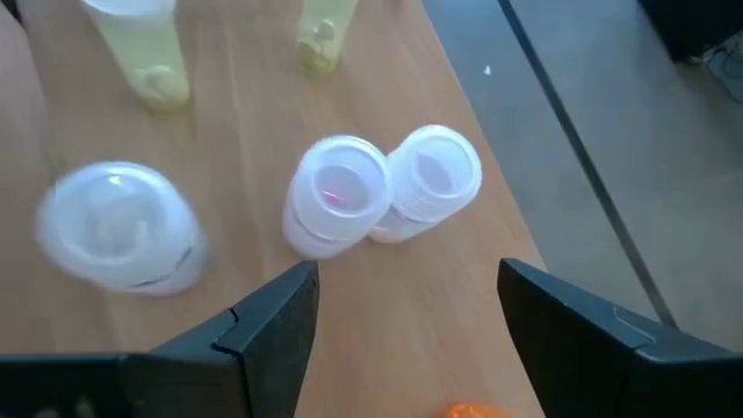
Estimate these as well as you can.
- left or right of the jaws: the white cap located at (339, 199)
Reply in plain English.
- Hmm, left.
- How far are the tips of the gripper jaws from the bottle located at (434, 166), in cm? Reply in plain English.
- Estimated at 4.2 cm.
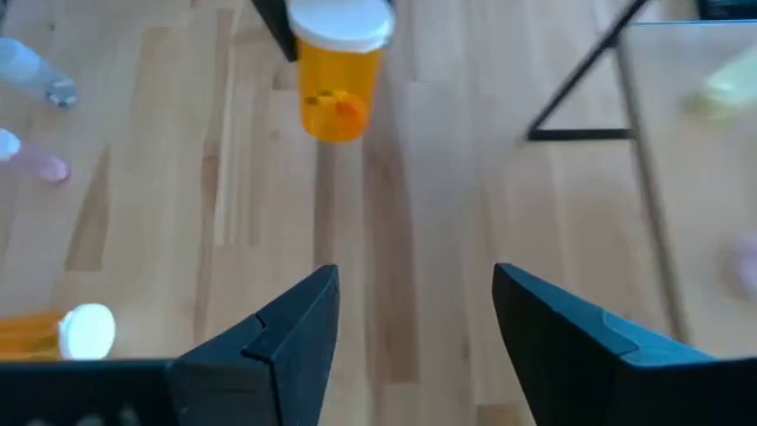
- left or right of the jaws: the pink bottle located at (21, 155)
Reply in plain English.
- Hmm, left.
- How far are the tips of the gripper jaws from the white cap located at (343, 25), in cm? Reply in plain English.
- Estimated at 11.4 cm.
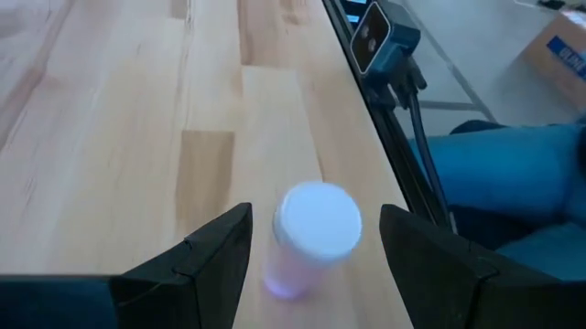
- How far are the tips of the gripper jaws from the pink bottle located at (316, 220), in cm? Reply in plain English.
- Estimated at 1.9 cm.
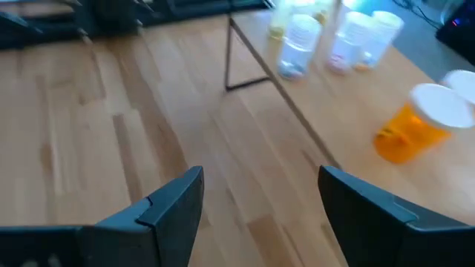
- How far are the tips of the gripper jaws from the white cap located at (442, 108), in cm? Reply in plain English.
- Estimated at 17.3 cm.
